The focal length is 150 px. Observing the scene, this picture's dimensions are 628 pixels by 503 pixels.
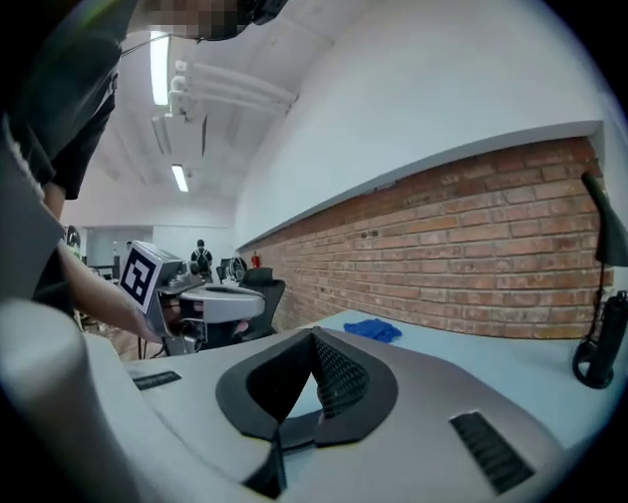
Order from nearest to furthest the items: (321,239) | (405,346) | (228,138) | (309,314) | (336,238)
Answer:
(405,346), (336,238), (321,239), (309,314), (228,138)

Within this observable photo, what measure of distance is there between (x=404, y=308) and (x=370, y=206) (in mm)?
546

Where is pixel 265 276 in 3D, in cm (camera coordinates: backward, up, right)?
(-133.3, -23.3, -44.3)

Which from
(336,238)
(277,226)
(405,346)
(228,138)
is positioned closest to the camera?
(405,346)

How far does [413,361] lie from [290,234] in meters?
1.503

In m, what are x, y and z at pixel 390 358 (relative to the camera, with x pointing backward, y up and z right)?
(-0.066, -0.058, 0.041)

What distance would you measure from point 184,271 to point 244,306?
0.348 feet

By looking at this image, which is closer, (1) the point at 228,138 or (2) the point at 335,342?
(2) the point at 335,342

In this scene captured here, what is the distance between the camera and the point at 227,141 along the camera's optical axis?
2015 mm

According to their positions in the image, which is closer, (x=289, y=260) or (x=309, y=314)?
(x=309, y=314)

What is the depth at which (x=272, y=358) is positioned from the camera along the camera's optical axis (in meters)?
0.069

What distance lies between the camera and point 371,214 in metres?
0.763

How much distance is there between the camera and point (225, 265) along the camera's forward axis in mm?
2436

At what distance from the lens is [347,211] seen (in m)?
0.903

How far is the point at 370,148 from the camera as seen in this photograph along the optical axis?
0.596 meters

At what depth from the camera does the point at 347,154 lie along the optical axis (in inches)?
28.19

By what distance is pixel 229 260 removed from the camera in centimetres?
232.9

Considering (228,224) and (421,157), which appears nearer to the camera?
(421,157)

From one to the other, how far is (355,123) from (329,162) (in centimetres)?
26.8

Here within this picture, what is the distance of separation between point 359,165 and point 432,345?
0.813 meters

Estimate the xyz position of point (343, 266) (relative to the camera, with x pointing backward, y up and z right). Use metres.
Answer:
(-0.935, -0.098, 0.185)

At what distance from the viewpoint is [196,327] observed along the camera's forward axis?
0.486ft

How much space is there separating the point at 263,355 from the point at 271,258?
6.519 feet
